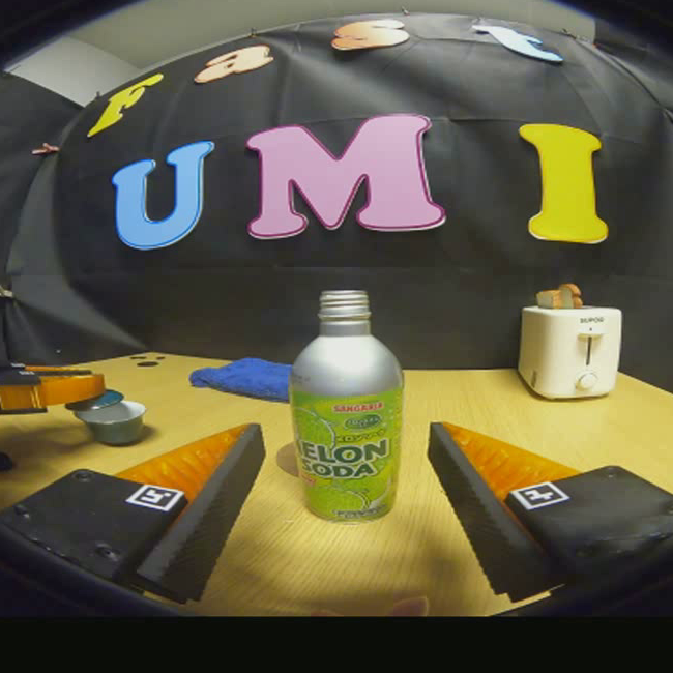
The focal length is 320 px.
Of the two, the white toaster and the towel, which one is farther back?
towel
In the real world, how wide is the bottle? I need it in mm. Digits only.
64
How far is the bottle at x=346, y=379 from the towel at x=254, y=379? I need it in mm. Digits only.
367
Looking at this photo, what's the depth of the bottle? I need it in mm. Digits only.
160
